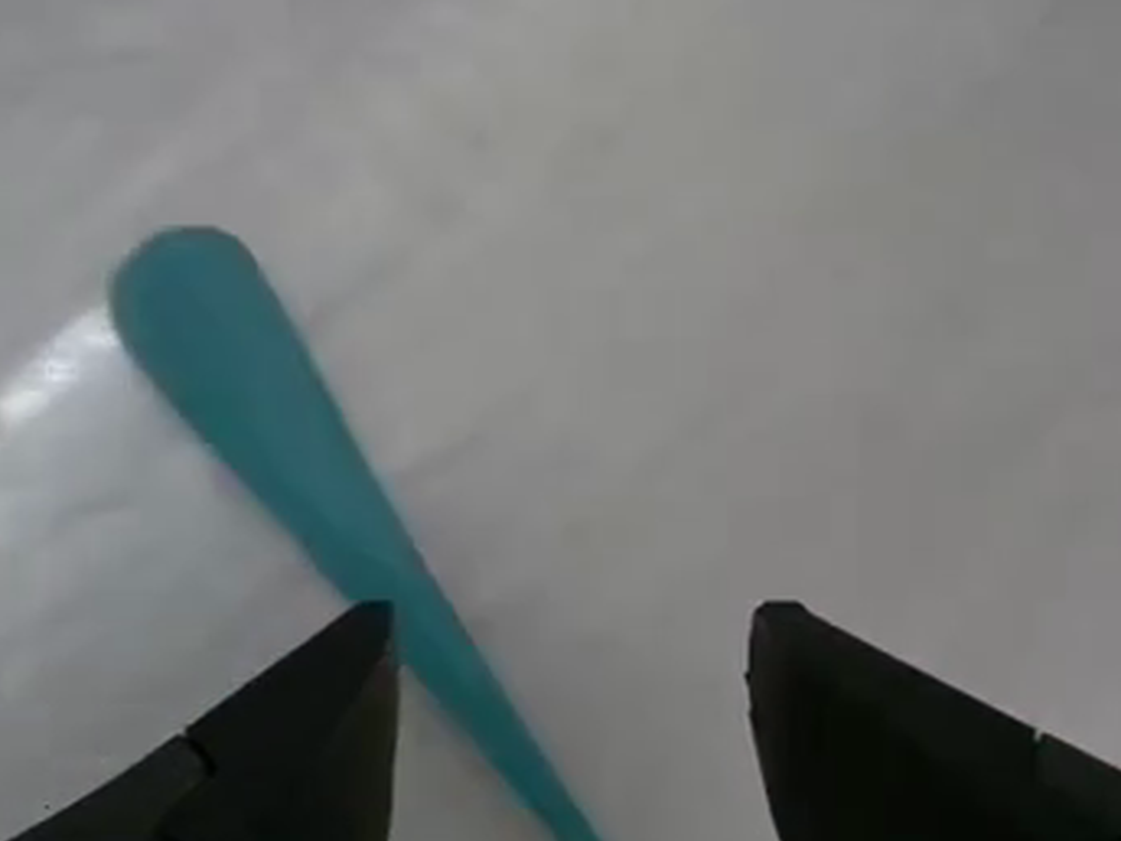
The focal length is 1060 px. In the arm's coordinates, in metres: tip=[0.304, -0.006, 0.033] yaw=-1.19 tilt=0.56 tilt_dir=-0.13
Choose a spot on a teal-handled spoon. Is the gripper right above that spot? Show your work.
Teal-handled spoon: at (353, 536)
Going straight down, the gripper lands at: (478, 642)
Error right in the picture ≈ -0.017 m
Error up in the picture ≈ 0.014 m
Picture right, in the arm's axes = (cos(yaw), sin(yaw)) = (cos(-1.19), sin(-1.19)) = (0.372, -0.928)
Picture up, in the arm's axes = (-sin(yaw), cos(yaw)) = (0.928, 0.372)
Move = error right × picture right + error up × picture up = -0.017 × (0.372, -0.928) + 0.014 × (0.928, 0.372) = (0.007, 0.021) m
Target = tip + move = (0.304, -0.006) + (0.007, 0.021) = (0.311, 0.015) m
Length of the move = √(0.007² + 0.021²) = 0.022 m
Lined up (within 0.02 m)? 0.022 ≥ 0.02, so no
